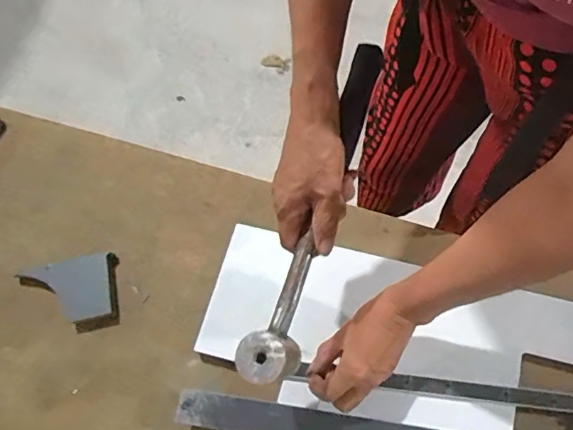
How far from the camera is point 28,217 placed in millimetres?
643

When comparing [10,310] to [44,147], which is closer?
[10,310]

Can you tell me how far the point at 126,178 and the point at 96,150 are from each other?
0.054m

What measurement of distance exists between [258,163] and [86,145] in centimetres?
68.4

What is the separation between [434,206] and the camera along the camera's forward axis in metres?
1.087

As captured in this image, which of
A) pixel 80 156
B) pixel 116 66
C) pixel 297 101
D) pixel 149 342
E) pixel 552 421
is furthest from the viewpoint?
pixel 116 66

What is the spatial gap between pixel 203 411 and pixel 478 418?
0.896 feet

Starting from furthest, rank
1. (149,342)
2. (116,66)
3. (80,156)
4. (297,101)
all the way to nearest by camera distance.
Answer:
(116,66), (80,156), (149,342), (297,101)

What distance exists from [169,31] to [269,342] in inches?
50.07

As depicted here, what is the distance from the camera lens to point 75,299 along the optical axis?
604mm

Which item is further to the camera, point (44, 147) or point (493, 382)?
point (44, 147)

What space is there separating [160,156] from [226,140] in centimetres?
70.4

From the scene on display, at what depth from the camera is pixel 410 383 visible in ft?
1.714

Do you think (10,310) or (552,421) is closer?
(552,421)

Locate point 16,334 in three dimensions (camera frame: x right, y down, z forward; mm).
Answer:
(-293, 131, 607)

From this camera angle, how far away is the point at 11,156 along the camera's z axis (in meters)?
0.685

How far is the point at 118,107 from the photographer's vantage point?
1369mm

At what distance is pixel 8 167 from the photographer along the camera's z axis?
2.226 feet

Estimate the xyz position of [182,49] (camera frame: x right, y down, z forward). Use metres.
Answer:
(-0.280, -0.452, 1.446)

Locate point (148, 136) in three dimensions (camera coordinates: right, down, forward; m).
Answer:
(-0.343, -0.198, 1.349)

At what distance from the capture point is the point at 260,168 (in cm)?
132.4

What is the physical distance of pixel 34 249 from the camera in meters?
0.622
